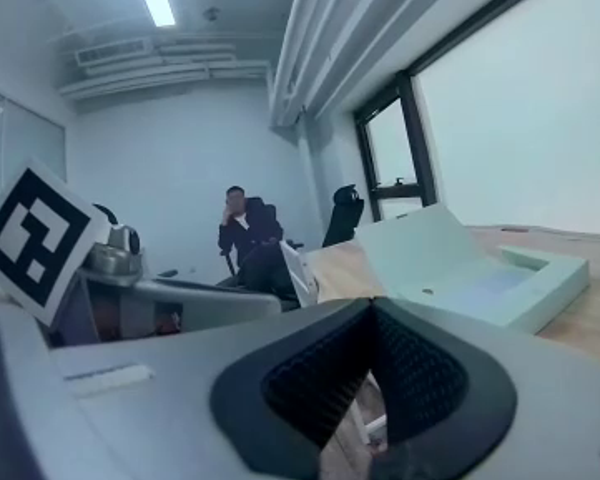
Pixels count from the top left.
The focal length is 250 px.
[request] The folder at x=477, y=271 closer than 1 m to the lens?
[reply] Yes.
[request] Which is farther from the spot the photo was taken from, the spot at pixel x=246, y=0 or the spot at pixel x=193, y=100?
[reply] I think the spot at pixel x=193, y=100.
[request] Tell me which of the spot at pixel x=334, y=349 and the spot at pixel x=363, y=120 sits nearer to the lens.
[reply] The spot at pixel x=334, y=349 sits closer.
